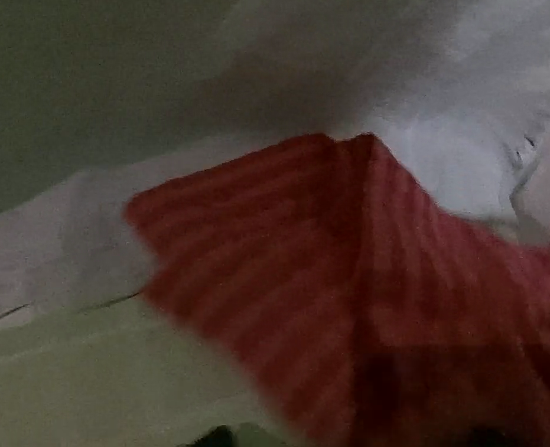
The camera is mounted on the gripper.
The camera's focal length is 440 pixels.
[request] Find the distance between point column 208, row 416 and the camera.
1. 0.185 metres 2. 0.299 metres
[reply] 1
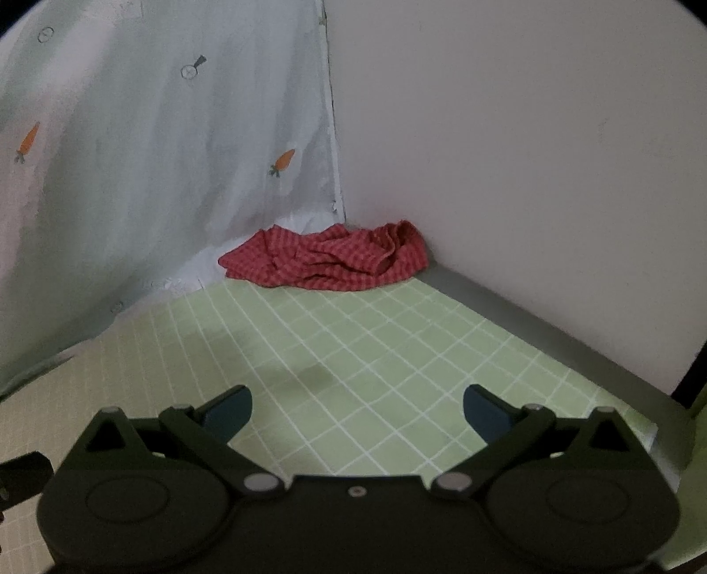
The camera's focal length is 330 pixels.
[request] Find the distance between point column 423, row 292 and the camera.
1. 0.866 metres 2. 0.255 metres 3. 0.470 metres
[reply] 3
